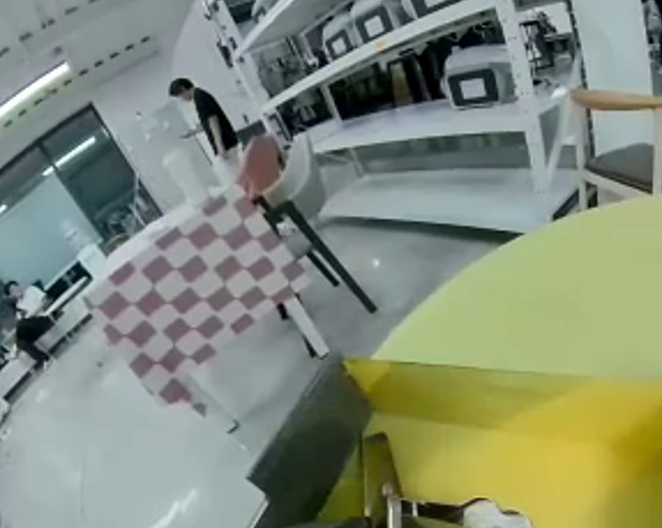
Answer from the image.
Along the viewing direction, how far away is the point at (298, 121)? Roughly is fine. 6.4 metres
Can you tell how far the point at (478, 243) is from the camera? Roughly is fine. 1.8 metres
If you measured from the camera, would the point at (321, 473) or the point at (151, 446) be closer? the point at (321, 473)
Next, the distance between the point at (151, 446) and the point at (478, 243). Roughly is fine. 2.0 metres
Along the viewing direction, how far away is the point at (651, 107)? Roughly is fine. 0.7 metres
Is the point at (296, 270) or is the point at (434, 439) the farther one from the camera? the point at (296, 270)
How far is the point at (651, 107) away from the point at (321, 473)? Roughly is fine. 1.1 metres
